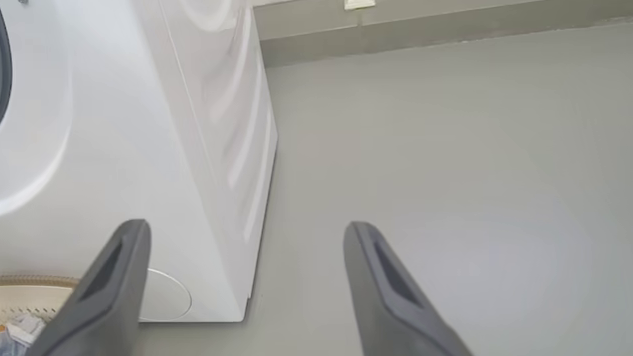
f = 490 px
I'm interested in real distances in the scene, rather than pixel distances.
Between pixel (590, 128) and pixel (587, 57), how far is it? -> around 9.9 inches
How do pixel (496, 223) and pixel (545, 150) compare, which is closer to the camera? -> pixel (496, 223)
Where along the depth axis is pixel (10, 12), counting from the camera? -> around 15.1 inches
